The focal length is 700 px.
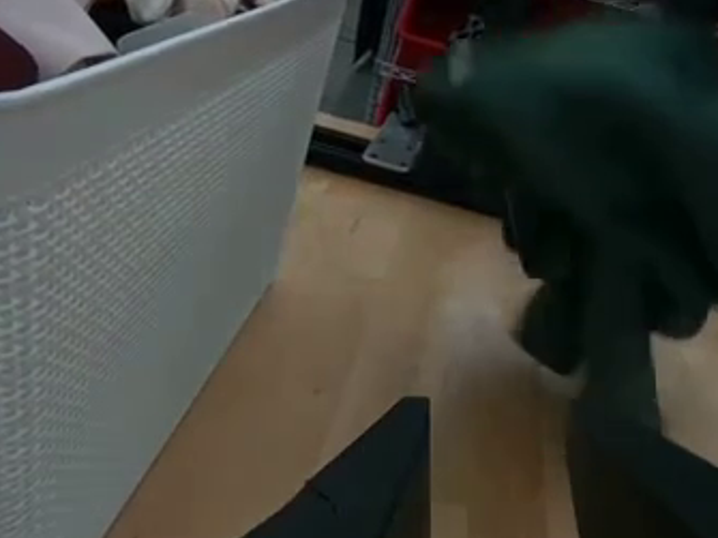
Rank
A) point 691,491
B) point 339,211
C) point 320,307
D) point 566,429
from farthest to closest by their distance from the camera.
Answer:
1. point 339,211
2. point 320,307
3. point 566,429
4. point 691,491

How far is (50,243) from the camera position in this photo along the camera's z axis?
187 mm

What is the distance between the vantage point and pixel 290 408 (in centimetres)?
40.2

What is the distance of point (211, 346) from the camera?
388 millimetres

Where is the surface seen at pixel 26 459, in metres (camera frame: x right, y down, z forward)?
(-0.098, 0.057, 0.215)

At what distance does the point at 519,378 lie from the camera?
47.2cm

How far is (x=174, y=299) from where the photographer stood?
29.8 cm

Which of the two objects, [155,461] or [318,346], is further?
[318,346]

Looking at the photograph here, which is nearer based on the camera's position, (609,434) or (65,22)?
(609,434)

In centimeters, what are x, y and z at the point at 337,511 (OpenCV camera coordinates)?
(-0.2, 2.4, 6.8)

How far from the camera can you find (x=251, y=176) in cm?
35.4

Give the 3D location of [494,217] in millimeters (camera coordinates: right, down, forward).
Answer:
(141, -53, 715)

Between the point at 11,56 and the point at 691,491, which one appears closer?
the point at 691,491

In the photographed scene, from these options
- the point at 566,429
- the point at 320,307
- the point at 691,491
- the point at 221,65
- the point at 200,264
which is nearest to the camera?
the point at 691,491

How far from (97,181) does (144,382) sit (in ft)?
0.400

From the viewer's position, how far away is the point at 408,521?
7.7 cm

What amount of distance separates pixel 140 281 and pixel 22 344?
68 millimetres

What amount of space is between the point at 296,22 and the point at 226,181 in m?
0.082

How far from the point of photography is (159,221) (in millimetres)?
253

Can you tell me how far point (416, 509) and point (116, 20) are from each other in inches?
12.94

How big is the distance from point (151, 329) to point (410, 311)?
0.267m

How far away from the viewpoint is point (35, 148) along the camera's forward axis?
0.166 m

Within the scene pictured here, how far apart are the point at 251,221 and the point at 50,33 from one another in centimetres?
13.3
